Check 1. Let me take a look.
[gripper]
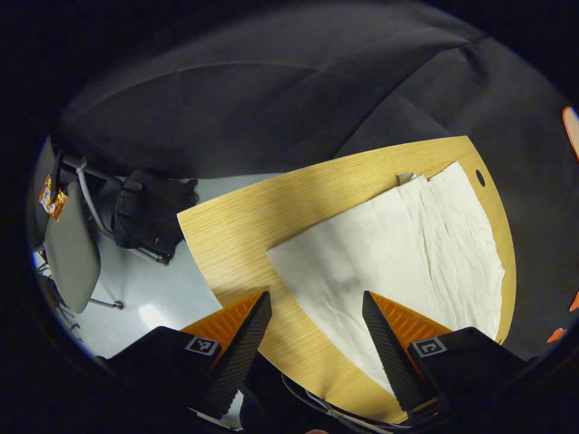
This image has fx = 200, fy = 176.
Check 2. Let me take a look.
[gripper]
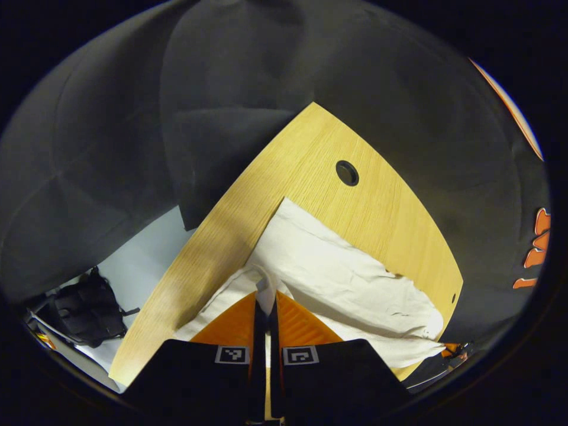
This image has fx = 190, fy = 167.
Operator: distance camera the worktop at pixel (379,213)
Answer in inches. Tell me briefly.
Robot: 15.4 in.
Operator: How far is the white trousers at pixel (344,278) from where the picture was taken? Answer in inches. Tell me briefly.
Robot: The white trousers at pixel (344,278) sit about 11.7 in away.
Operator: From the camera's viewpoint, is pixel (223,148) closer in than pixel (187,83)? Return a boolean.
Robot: False
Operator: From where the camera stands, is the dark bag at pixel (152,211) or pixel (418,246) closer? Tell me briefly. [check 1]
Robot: The nearer one is pixel (418,246).
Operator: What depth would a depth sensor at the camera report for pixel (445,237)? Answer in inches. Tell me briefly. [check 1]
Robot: About 9.1 in.
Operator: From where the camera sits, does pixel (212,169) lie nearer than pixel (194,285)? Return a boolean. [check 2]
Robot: False
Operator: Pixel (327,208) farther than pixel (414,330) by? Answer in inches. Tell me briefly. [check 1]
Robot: 5.1 in more distance.
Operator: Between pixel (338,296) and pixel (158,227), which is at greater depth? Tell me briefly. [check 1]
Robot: It's pixel (158,227).
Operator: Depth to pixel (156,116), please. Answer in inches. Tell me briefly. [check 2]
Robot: 11.1 in from the camera.
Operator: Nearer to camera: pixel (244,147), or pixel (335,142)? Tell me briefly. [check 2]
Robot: Should be pixel (335,142).
